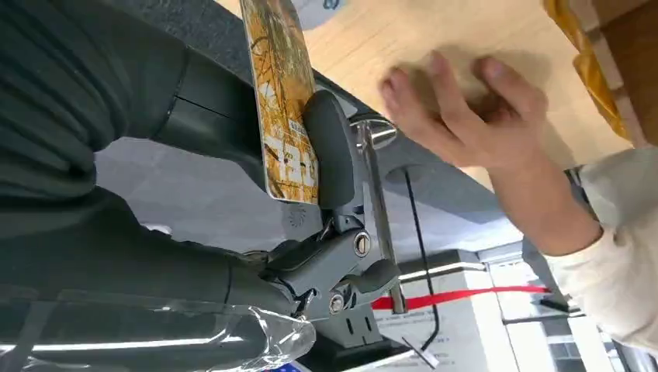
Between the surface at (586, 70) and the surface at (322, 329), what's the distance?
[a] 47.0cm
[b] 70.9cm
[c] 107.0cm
[c] 107.0cm
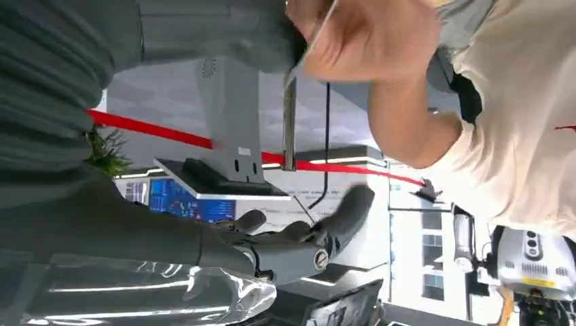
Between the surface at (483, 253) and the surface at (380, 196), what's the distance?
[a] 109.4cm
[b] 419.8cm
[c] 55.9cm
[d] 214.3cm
[b] 419.8cm
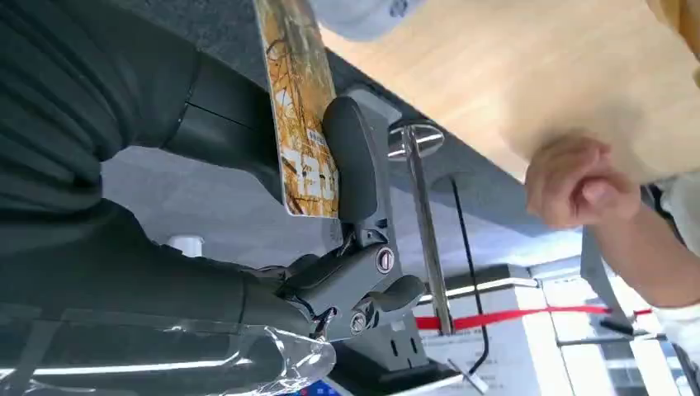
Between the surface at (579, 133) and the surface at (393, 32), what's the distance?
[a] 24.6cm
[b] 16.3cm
[a] 24.6cm
